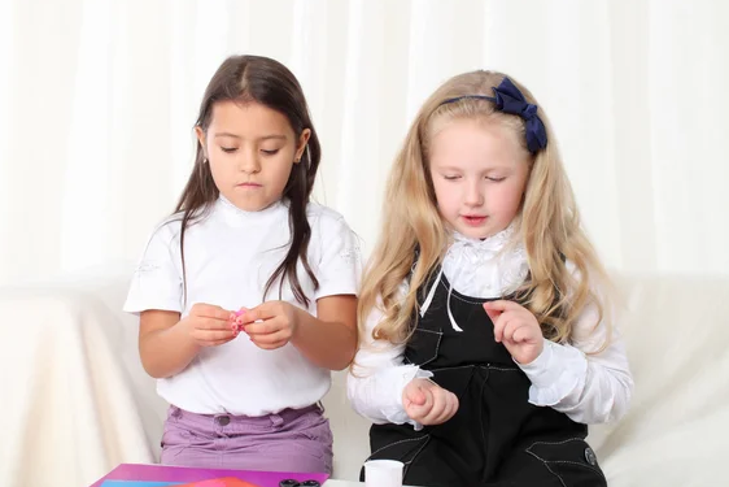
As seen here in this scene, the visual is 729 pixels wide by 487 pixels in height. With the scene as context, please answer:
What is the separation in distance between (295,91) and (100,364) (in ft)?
1.98

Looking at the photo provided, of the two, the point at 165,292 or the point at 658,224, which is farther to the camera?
the point at 658,224

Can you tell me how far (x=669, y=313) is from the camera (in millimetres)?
2150

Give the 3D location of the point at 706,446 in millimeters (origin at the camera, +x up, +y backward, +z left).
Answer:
(-345, -1830, -582)

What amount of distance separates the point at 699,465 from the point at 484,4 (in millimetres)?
1430

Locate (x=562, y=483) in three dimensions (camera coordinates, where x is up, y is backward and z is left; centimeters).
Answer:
(-35, -157, -29)

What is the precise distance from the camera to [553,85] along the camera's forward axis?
2.78 m

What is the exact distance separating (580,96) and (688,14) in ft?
1.14

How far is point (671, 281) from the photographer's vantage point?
7.23ft

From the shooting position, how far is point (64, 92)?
310 centimetres

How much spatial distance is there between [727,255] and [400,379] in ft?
4.76

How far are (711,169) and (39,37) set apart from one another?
1.91 metres

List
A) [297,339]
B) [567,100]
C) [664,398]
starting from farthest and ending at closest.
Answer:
[567,100], [664,398], [297,339]

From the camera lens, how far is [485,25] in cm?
278

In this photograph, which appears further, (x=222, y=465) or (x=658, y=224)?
(x=658, y=224)

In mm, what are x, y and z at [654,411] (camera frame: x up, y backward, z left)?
(-311, -1994, -538)

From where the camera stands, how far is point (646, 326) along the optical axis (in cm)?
214

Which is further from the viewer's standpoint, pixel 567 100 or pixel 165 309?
pixel 567 100

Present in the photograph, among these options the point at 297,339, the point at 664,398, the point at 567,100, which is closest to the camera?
the point at 297,339

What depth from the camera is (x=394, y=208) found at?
1.84 metres

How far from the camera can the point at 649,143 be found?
9.13ft

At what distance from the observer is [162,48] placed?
9.83 feet

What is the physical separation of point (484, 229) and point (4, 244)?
1908mm
